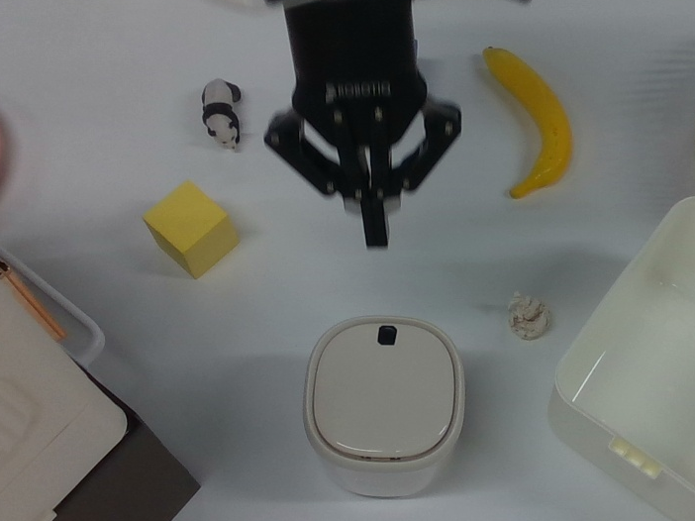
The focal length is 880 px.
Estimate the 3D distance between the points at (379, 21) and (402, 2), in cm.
1.9
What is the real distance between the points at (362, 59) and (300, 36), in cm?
3.8
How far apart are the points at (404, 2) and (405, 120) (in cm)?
7.4
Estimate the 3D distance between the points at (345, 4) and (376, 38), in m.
0.025
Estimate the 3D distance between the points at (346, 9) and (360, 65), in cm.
3.3
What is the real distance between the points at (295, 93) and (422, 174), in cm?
9.3
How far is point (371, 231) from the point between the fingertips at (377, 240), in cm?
1.5
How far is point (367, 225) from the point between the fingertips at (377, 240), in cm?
2.2
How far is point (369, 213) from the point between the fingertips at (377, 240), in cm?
2.9
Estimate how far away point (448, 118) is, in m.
0.545
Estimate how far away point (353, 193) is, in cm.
57.2
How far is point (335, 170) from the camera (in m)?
0.580
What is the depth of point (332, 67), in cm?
49.9
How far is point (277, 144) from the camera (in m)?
0.554
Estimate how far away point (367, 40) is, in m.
0.491
